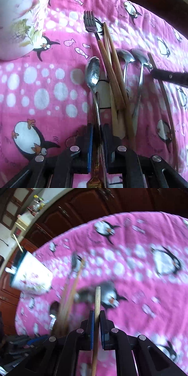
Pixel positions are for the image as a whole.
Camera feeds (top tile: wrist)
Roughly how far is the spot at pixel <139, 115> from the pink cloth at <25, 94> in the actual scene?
151 millimetres
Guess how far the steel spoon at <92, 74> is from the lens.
141 millimetres
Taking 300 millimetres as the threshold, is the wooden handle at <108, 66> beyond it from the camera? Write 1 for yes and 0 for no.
0
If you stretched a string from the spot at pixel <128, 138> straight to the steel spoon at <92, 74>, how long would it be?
93 millimetres
